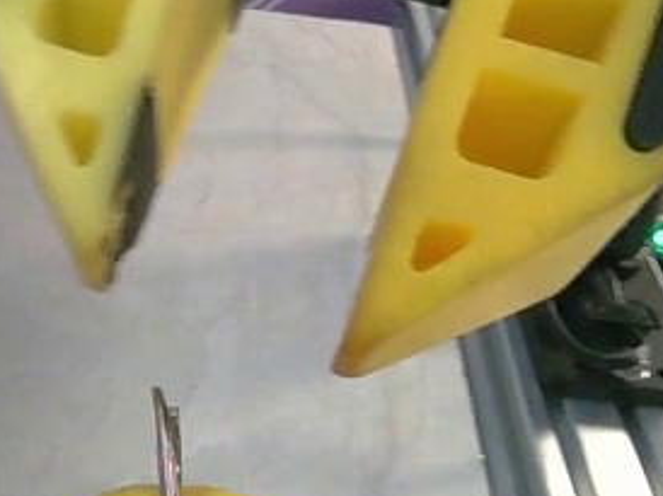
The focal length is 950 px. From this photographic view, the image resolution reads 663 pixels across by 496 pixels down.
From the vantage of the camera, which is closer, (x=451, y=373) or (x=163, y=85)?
(x=163, y=85)

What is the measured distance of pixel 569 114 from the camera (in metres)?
0.103

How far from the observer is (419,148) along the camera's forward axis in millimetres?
100

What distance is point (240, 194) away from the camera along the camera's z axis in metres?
0.486

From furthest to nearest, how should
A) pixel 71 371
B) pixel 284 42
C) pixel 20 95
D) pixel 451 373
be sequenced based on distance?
pixel 284 42 > pixel 451 373 > pixel 71 371 > pixel 20 95

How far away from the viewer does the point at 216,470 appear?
0.349 m

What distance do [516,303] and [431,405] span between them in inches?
11.57

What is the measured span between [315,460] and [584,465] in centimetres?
10.5

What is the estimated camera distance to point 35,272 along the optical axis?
0.411 m

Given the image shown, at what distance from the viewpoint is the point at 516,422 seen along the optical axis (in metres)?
0.400

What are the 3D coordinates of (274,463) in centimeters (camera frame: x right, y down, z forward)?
(-2.2, 7.9, 35.8)

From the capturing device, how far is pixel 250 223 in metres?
0.469

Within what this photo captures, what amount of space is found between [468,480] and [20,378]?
0.570ft

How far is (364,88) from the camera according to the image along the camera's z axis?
0.597 meters

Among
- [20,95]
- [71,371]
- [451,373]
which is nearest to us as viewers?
[20,95]

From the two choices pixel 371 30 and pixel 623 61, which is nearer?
pixel 623 61

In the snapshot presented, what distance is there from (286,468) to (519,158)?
0.267 metres

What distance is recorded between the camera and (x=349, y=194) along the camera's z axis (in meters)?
0.503

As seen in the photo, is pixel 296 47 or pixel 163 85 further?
pixel 296 47

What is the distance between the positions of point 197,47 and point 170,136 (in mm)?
14

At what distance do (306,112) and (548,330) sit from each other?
204mm

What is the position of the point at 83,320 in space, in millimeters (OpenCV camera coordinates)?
(-105, 31, 394)

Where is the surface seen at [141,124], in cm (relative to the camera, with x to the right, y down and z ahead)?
(-2.1, -1.4, 10.3)
